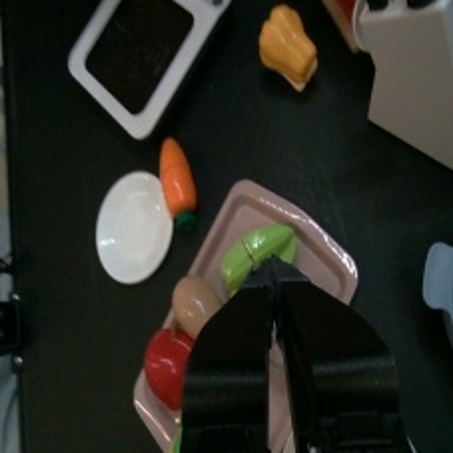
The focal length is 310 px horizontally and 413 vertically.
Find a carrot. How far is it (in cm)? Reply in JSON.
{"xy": [180, 190], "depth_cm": 33.7}
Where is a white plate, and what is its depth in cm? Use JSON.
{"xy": [136, 226], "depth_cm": 37.3}
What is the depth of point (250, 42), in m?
0.394
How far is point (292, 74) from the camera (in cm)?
34.5
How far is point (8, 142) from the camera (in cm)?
45.9
